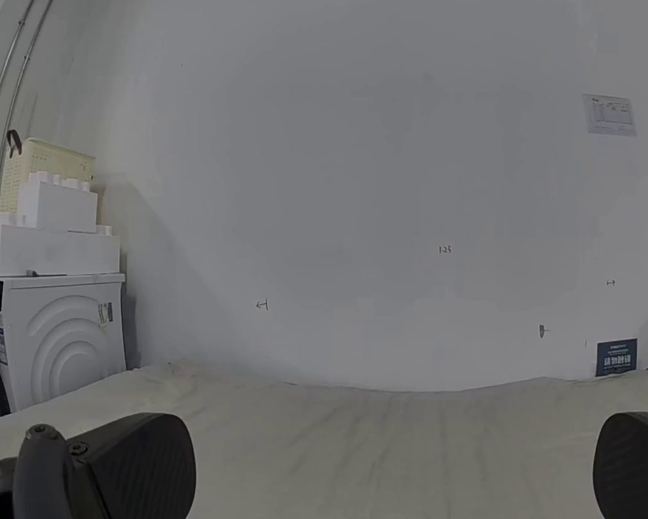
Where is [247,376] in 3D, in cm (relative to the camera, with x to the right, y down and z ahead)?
(-28.1, 41.3, 124.3)

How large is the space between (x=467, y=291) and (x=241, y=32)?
1401 mm

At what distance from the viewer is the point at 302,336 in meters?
1.252

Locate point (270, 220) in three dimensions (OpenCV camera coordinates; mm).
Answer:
(-194, -136, 1294)

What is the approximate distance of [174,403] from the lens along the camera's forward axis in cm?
94.0

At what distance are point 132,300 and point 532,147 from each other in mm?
1706

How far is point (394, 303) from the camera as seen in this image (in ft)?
3.837

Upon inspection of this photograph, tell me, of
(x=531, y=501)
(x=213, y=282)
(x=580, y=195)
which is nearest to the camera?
(x=531, y=501)

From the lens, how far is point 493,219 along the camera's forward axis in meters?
1.088

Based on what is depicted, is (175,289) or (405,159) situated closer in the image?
(405,159)

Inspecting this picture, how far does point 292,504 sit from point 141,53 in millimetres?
1955

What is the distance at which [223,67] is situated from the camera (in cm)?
137.3

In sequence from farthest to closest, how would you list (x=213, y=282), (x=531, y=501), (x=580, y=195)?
(x=213, y=282) > (x=580, y=195) > (x=531, y=501)

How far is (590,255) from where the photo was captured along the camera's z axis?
99.2cm

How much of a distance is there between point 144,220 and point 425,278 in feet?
3.860

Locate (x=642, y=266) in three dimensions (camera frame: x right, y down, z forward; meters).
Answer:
(1.110, 0.042, 0.931)

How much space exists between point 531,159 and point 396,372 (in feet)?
2.827

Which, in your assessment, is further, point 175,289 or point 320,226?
point 175,289

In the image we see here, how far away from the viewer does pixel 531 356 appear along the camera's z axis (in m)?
1.042

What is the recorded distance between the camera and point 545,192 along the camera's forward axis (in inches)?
40.89

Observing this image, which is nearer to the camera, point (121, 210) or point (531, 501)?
point (531, 501)

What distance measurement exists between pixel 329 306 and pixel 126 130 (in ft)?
4.142

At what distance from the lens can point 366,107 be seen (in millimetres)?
1206
